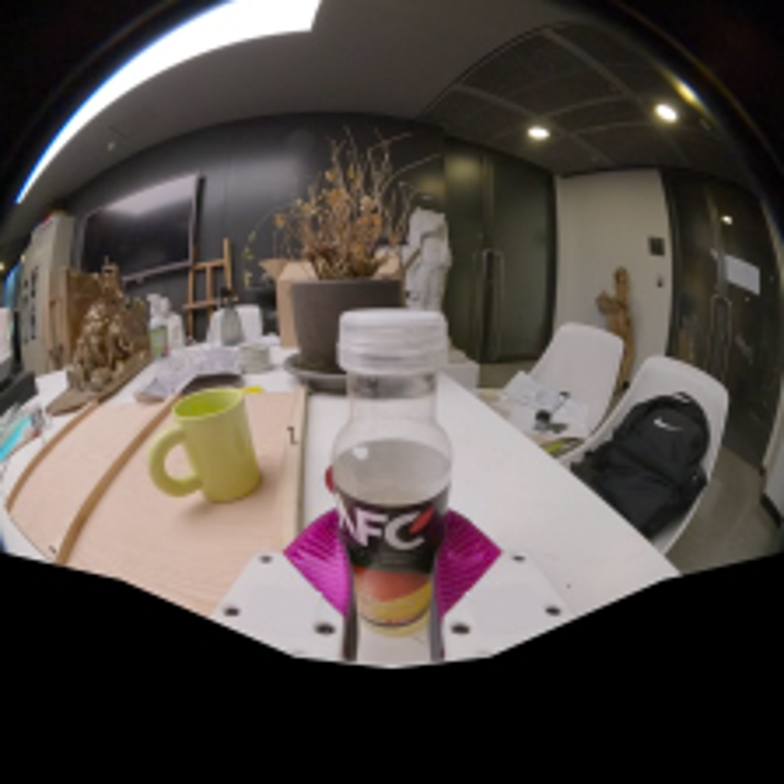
width of the small bottle at (390, 460) (cm): 3.8
d(the light green mug at (215, 432), the small bottle at (390, 460)) (cm): 21.7
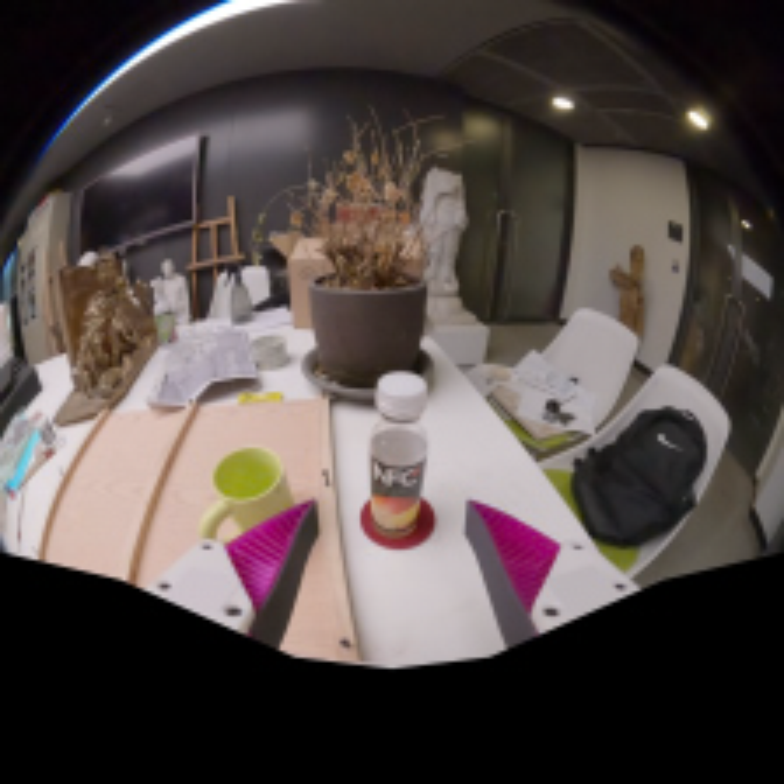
d(the light green mug at (250, 484), the small bottle at (397, 442)) (cm): 19.2
